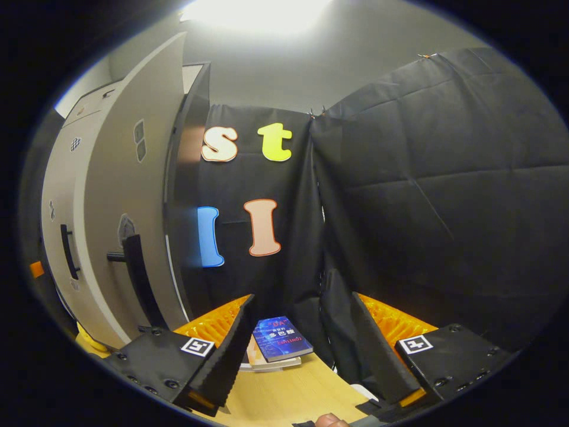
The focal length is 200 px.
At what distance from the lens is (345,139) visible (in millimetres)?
777

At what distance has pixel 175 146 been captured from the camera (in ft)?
1.028

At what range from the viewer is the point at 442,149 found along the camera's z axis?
361 mm

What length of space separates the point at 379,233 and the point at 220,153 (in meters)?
0.826

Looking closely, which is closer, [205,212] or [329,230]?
[205,212]

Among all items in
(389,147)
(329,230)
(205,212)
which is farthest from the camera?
(329,230)

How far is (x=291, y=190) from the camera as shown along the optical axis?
40.69 inches

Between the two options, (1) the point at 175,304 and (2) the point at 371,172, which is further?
(2) the point at 371,172

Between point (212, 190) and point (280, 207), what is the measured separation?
0.367 m

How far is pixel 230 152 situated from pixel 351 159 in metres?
0.590

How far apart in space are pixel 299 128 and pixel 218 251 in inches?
36.62

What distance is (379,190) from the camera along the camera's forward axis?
23.57 inches

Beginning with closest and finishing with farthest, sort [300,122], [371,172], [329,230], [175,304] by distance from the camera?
[175,304]
[371,172]
[329,230]
[300,122]

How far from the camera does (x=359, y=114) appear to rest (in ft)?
2.259

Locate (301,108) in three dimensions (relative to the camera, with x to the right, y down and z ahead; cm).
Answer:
(10.1, -82.4, 113.0)

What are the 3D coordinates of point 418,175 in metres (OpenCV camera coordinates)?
(0.392, -0.131, 0.451)

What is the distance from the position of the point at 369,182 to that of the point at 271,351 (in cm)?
76.3

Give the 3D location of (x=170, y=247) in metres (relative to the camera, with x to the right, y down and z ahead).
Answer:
(-0.219, 0.071, 0.309)

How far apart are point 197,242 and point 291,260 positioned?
0.563m

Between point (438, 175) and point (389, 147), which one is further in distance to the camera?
point (389, 147)

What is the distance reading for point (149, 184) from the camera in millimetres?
286

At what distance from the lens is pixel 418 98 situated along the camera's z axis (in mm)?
400
